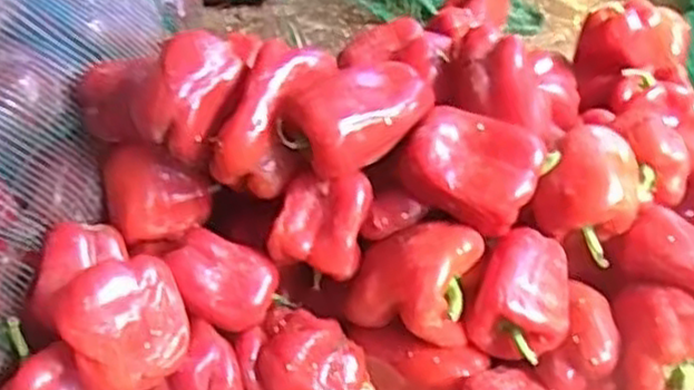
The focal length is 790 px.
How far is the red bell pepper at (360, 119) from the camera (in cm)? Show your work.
Opposite edges: (309, 153), (426, 81)
Real span: about 9.3 cm
Span in the image = sqrt((426 - 309)^2 + (153 - 81)^2) = 137 px
Distance = focal length * real span / span in the image = 790 * 9.3 / 137 = 53.6 cm
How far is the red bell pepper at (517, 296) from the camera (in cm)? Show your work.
Opposite edges: (518, 227), (518, 362)
Real span: about 9.9 cm
Span in the image = 362 - 227 = 135 px
Distance = focal length * real span / span in the image = 790 * 9.9 / 135 = 57.9 cm
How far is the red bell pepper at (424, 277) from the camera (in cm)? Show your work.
Opposite edges: (344, 311), (466, 335)
Real span: about 9.0 cm
Span in the image = sqrt((466 - 344)^2 + (335 - 311)^2) = 124 px
Distance = focal length * real span / span in the image = 790 * 9.0 / 124 = 57.3 cm
